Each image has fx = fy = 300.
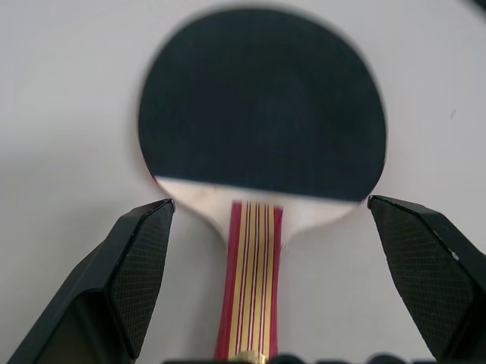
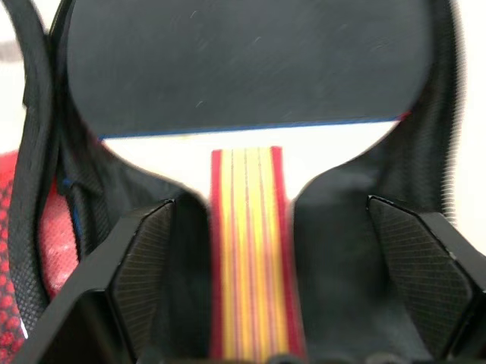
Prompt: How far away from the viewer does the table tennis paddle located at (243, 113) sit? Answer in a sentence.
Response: The camera is separated from the table tennis paddle located at (243, 113) by 118 mm.

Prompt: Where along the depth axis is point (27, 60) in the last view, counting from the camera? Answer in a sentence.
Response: From where the picture was taken, point (27, 60) in the last view is about 125 mm away.

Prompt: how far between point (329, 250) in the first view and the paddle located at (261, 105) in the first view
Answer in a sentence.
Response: Between point (329, 250) in the first view and the paddle located at (261, 105) in the first view, the distance is 90 mm.

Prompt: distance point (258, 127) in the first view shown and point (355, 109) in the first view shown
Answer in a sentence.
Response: Point (258, 127) in the first view shown and point (355, 109) in the first view shown sit about 63 mm from each other.

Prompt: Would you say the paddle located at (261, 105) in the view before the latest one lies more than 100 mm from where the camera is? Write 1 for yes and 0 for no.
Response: 1

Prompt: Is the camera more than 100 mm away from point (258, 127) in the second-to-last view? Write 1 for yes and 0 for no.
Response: 1

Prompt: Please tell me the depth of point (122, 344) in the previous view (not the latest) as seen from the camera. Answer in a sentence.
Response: The depth of point (122, 344) in the previous view (not the latest) is 67 mm.

